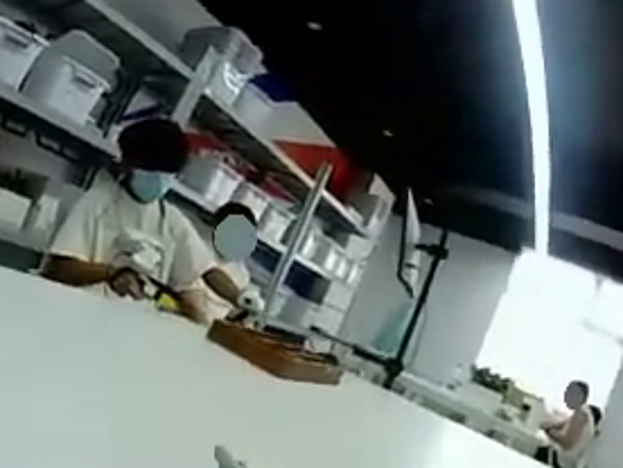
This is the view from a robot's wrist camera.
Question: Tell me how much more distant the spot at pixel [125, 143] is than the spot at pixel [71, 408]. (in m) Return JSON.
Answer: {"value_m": 1.08}

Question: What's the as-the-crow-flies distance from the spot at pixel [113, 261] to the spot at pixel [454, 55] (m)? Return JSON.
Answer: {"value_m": 2.63}

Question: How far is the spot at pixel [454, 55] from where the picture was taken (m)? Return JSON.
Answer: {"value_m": 2.96}

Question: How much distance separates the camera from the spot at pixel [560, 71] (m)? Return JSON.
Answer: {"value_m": 2.69}

